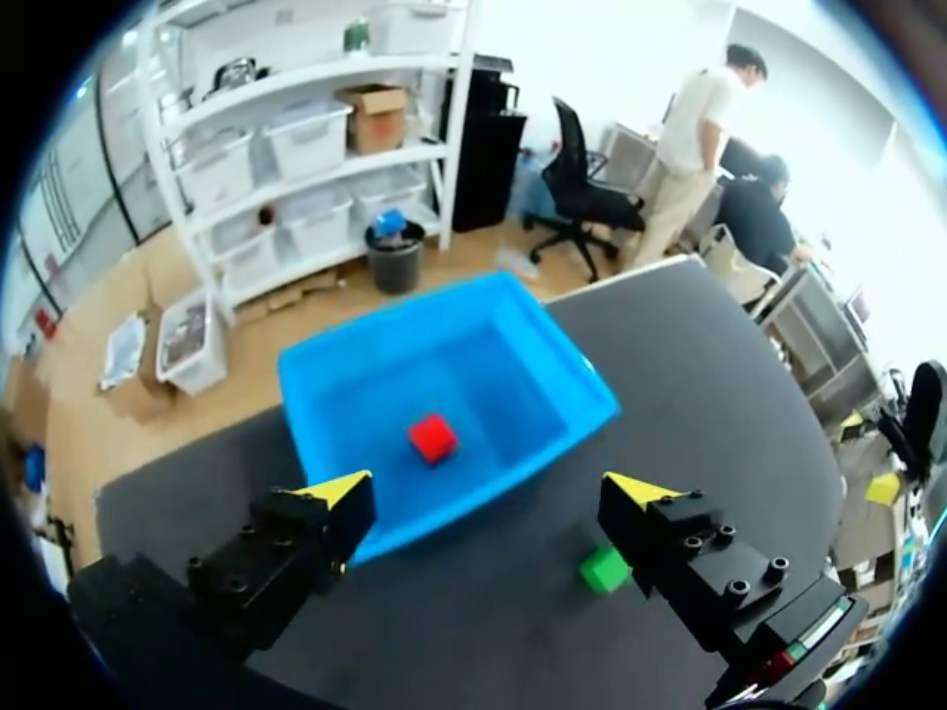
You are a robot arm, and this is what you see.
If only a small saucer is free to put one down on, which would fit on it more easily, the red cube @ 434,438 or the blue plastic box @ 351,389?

The red cube.

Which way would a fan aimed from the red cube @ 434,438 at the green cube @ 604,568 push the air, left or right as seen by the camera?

Right.

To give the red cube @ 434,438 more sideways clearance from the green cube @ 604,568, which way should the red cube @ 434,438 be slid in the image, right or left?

Left.

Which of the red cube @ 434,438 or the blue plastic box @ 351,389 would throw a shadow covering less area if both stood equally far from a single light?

The red cube.

